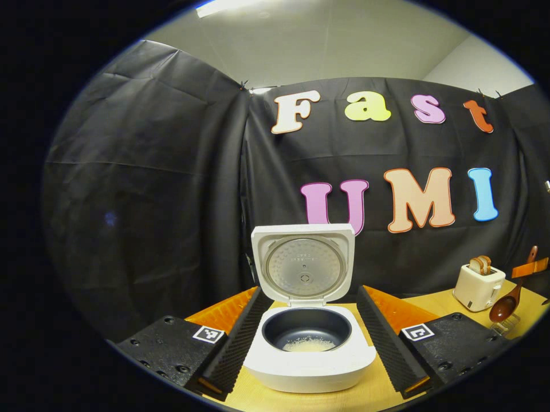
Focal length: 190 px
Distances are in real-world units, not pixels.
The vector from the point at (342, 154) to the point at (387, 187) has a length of 11.1 in.
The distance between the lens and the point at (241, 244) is 34.0 in.
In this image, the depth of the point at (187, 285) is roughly 22.6 in.
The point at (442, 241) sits 21.8 in from the camera.
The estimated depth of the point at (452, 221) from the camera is 21.0 in.
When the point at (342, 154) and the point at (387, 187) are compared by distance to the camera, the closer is the point at (387, 187).
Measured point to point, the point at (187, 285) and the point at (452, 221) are 45.9 in apart.
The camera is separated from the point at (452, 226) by 21.0 in.
